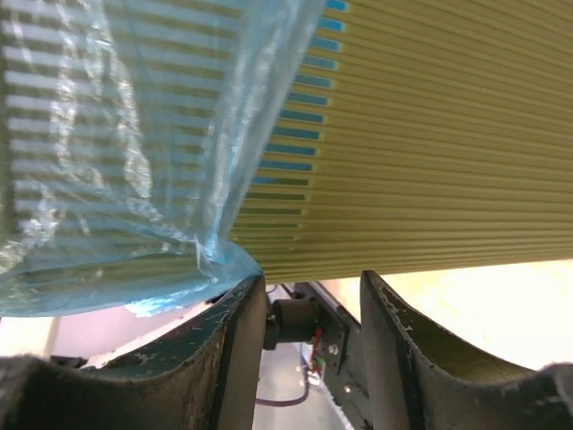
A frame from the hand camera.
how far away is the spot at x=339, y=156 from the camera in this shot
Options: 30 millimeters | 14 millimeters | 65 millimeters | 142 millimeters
142 millimeters
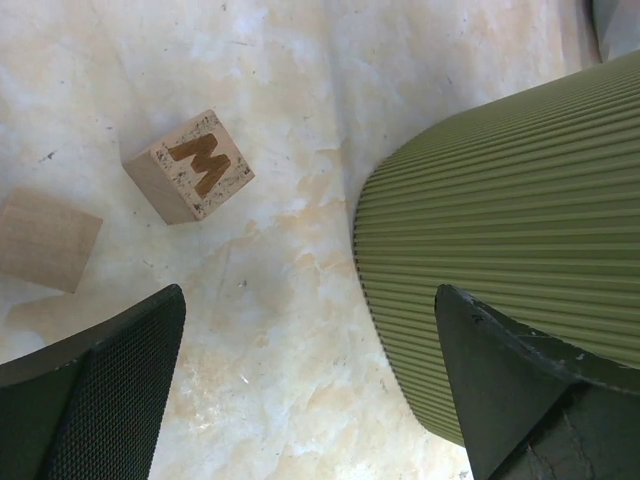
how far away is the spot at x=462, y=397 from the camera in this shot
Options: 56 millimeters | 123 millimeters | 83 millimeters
123 millimeters
